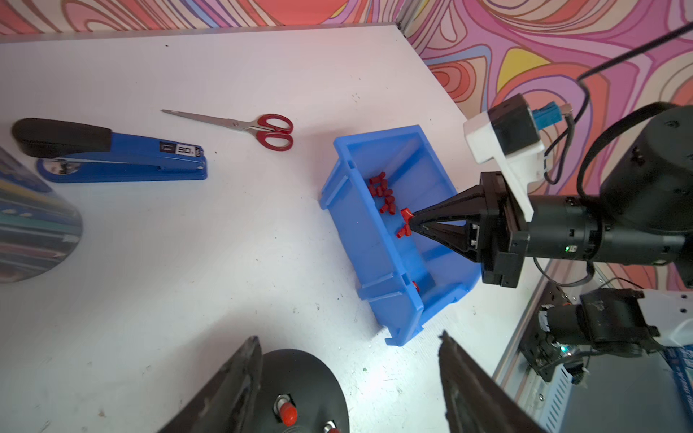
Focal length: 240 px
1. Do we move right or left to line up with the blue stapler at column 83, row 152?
Left for the blue stapler at column 83, row 152.
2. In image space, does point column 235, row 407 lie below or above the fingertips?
In the camera image, point column 235, row 407 is below the fingertips.
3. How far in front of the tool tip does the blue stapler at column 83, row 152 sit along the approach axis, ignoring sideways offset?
Roughly 180 mm.
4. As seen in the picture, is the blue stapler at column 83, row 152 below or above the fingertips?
In the picture, the blue stapler at column 83, row 152 is above the fingertips.
